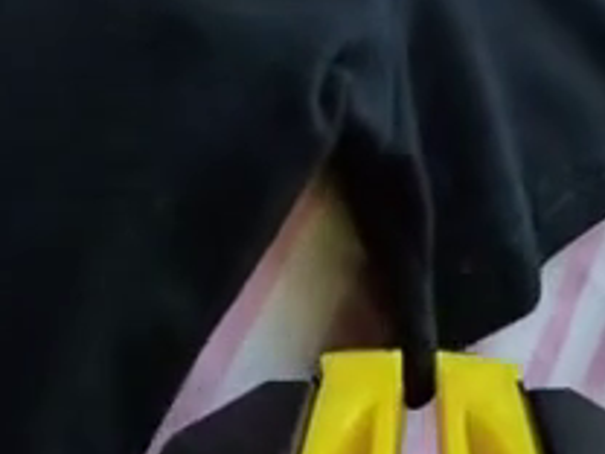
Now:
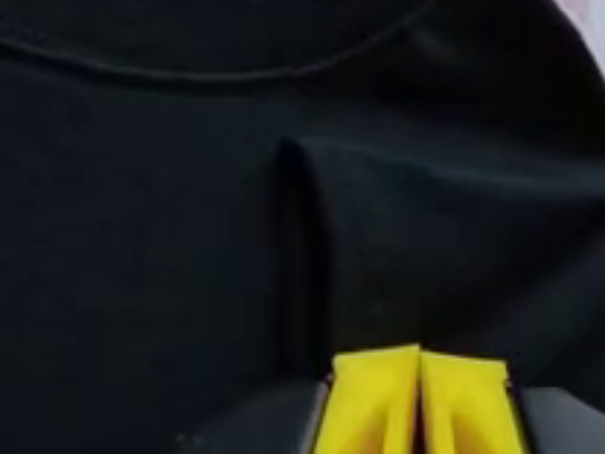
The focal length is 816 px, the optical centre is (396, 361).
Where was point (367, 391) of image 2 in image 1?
moved
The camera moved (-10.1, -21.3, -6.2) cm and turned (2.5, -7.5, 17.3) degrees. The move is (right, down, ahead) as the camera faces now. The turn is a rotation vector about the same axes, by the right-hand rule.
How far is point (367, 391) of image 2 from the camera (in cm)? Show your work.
Same point in image 1: it moved, so can't triangulate
Depth ≈ 11.6 cm
